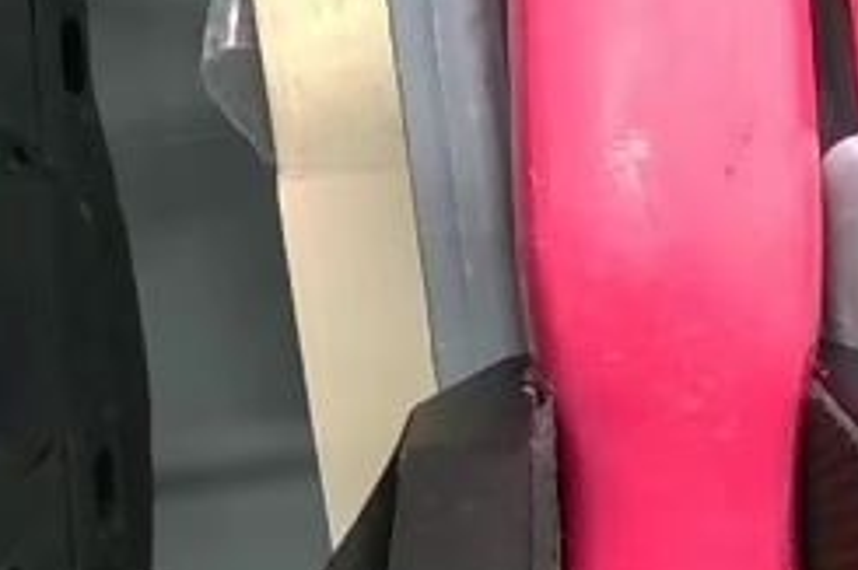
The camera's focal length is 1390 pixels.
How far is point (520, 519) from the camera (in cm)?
7.4
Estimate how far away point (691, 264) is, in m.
0.088
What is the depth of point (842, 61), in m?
0.109
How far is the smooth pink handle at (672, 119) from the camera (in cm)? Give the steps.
Physical span ≈ 2.0 cm
Opposite edges: (517, 125), (814, 114)
Span in the image = √((814 - 517)² + (125 - 114)²) = 297 px
Depth = focal length × physical span / span in the image = 1390 × 2.0 / 297 = 9.4 cm
